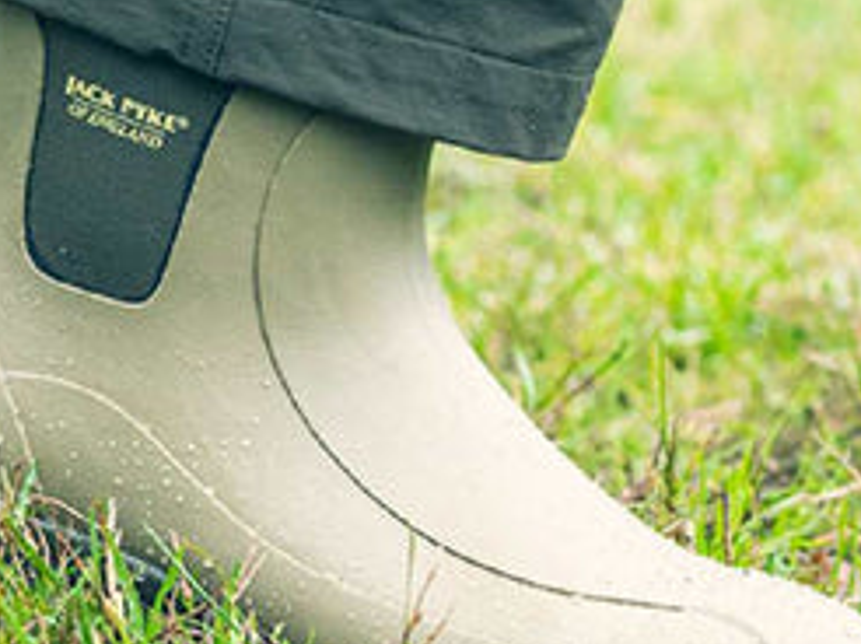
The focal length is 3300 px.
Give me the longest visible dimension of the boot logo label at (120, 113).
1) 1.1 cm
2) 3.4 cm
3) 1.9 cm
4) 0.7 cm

2) 3.4 cm

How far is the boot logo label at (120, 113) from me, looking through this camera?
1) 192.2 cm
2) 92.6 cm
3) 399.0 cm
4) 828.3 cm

2) 92.6 cm

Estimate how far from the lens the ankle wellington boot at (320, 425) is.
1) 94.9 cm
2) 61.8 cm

1) 94.9 cm

